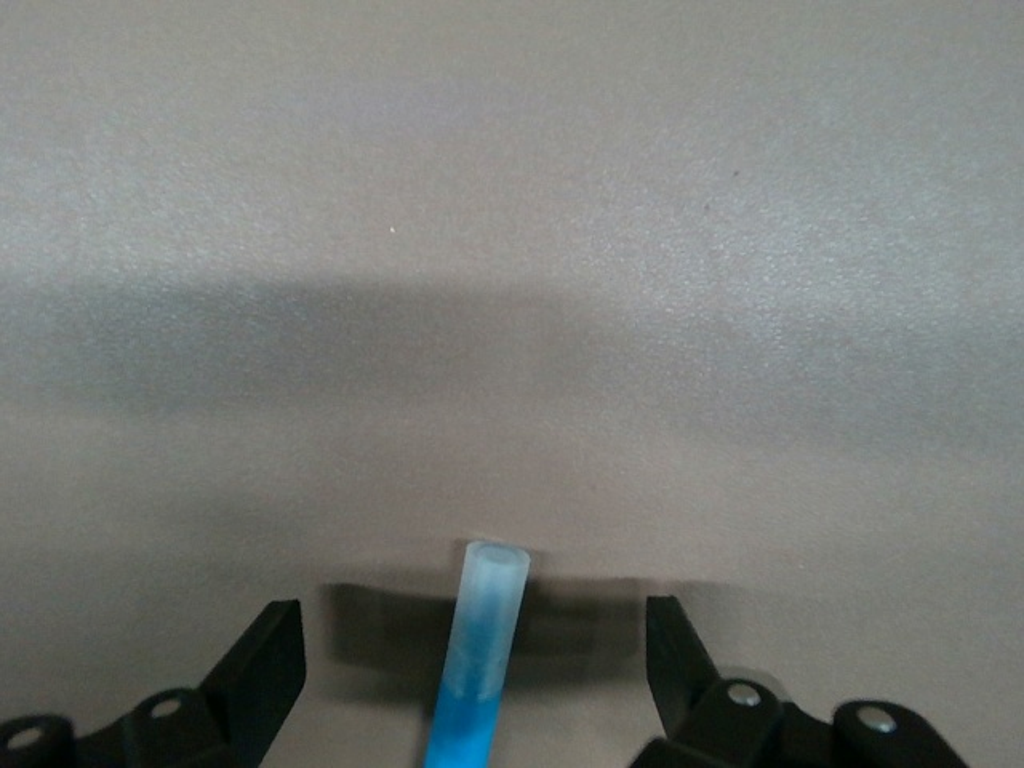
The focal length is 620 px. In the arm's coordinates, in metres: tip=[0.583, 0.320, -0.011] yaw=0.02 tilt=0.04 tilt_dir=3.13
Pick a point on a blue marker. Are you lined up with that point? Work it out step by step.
Blue marker: pixel (477, 655)
Going straight down, the gripper lands at: (474, 611)
Error right in the image ≈ 0.002 m
Error up in the image ≈ -0.003 m
Image right, in the arm's axes = (cos(yaw), sin(yaw)) = (cos(0.02), sin(0.02)) = (1.000, 0.020)
Image up, in the arm's axes = (-sin(yaw), cos(yaw)) = (-0.020, 1.000)
Move = error right × image right + error up × image up = 0.002 × (1.000, 0.020) + (-0.003) × (-0.020, 1.000) = (0.002, -0.003) m
New position = tip + move = (0.583, 0.320) + (0.002, -0.003) = (0.585, 0.317) m
Distance to move = √(0.002² + (-0.003)²) = 0.004 m
Lined up (within 0.02 m)? 0.004 < 0.02, so yes
